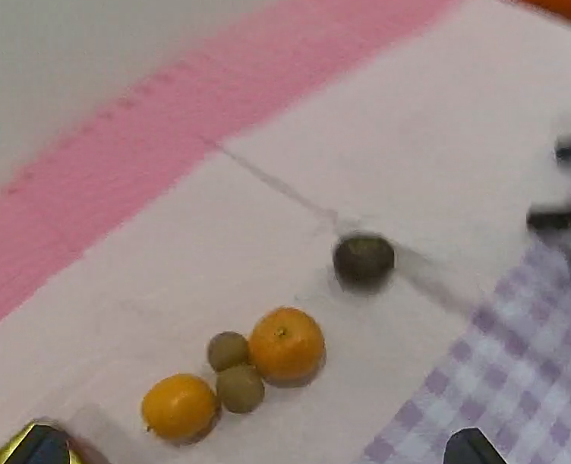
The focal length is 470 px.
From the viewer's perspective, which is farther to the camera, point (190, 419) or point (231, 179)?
point (231, 179)

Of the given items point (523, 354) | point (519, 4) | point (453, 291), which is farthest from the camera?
point (519, 4)

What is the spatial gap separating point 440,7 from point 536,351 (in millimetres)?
455

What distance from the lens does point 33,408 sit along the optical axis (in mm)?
260

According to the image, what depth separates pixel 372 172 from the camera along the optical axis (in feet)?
1.16

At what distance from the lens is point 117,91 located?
455mm

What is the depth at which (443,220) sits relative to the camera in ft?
1.03

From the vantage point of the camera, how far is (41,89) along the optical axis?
391mm

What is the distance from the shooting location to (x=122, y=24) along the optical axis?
42.0 centimetres

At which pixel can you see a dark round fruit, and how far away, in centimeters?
(364, 259), 27.8 centimeters

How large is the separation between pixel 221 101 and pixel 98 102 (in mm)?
130

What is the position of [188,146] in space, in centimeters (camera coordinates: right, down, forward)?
(-8.4, -7.6, 40.3)

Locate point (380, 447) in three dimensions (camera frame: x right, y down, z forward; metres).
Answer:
(0.052, 0.112, 0.225)

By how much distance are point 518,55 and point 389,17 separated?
159mm

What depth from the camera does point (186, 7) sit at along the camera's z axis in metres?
0.46

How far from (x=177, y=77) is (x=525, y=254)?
0.38 meters

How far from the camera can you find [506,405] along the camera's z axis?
0.749 ft

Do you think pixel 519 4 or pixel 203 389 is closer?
pixel 203 389
